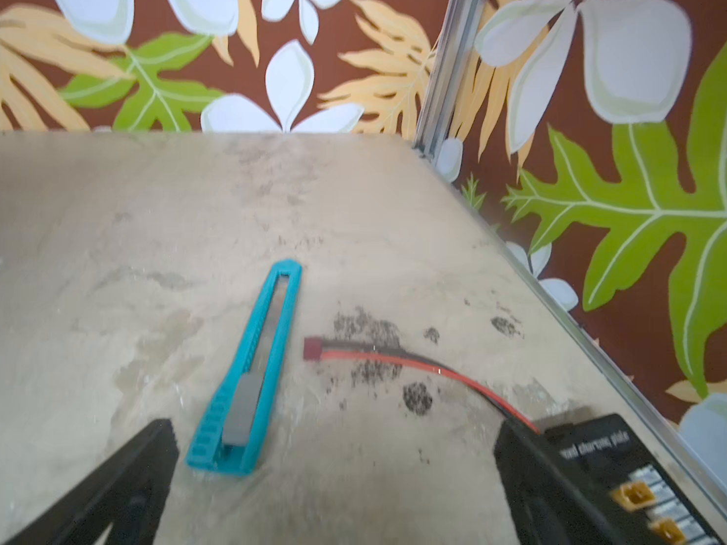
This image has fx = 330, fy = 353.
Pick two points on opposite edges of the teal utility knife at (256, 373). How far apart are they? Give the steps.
Physical size ≈ 13.1 cm
Edge pixels: (215, 471), (301, 270)
Apparent size = √((301 - 215)² + (471 - 270)²) = 219 px
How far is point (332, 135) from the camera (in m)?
0.474
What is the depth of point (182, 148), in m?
0.398
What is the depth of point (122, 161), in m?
0.361
